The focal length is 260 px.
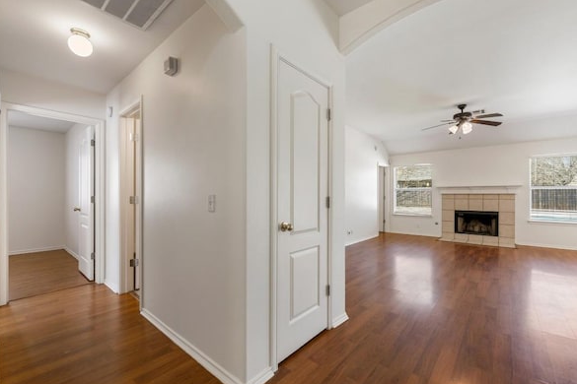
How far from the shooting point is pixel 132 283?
325cm

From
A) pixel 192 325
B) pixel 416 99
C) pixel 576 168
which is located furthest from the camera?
pixel 576 168

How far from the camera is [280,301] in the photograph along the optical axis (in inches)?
71.5

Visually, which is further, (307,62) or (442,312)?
(442,312)

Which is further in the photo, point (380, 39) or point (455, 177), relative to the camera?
point (455, 177)

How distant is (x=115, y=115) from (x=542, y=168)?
848cm

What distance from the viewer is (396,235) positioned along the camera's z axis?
7526 mm

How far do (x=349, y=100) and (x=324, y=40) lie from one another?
2.59 meters

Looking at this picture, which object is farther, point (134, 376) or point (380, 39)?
point (380, 39)

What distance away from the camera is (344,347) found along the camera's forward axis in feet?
6.65

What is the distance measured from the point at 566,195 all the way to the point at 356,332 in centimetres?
668

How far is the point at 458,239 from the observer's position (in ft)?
22.2

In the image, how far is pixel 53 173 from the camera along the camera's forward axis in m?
5.67

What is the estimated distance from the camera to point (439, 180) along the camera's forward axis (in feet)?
23.8

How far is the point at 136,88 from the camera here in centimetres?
285

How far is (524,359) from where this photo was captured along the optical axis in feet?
6.03

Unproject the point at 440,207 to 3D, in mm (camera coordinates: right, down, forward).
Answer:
(4239, 428, 7205)

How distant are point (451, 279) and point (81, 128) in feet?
21.4

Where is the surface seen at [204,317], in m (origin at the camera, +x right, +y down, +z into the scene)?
(-0.59, 0.90, 1.90)

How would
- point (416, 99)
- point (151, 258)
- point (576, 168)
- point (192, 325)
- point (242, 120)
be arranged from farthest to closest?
1. point (576, 168)
2. point (416, 99)
3. point (151, 258)
4. point (192, 325)
5. point (242, 120)

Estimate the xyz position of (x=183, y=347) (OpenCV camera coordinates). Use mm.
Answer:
(-804, 1203, 2057)

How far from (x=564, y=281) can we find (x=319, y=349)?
3951mm

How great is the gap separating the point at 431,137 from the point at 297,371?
694 centimetres
